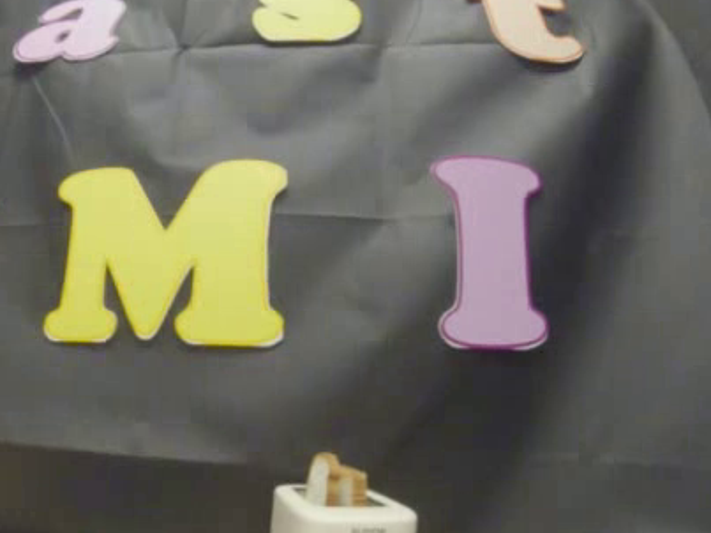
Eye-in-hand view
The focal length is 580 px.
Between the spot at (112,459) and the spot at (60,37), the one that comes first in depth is the spot at (112,459).
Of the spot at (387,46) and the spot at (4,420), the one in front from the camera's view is the spot at (4,420).
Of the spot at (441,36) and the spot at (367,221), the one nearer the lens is the spot at (367,221).
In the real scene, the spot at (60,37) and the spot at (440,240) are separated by 93.3 centimeters, point to point.
